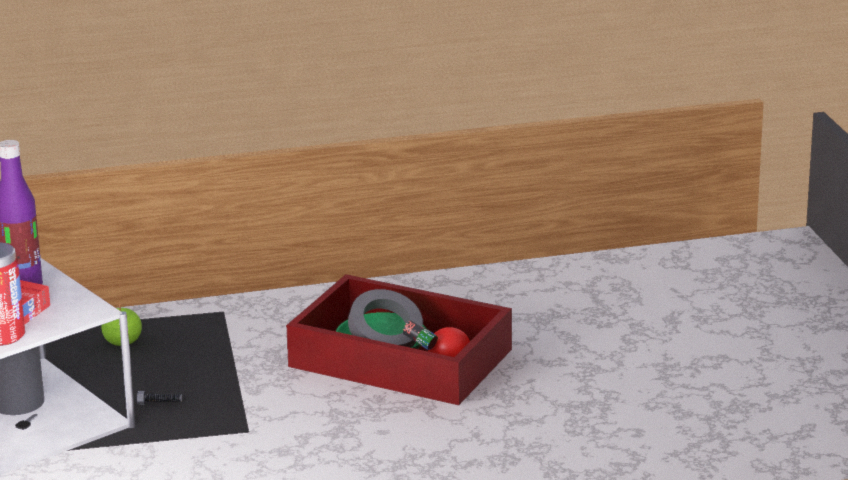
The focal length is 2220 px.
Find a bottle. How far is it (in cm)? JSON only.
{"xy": [18, 214], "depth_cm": 329.7}
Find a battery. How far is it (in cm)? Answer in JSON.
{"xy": [420, 335], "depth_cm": 345.7}
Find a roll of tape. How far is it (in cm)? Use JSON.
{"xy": [387, 303], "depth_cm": 354.3}
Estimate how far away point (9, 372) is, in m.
3.358
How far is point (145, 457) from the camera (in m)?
3.283
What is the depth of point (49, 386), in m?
3.470
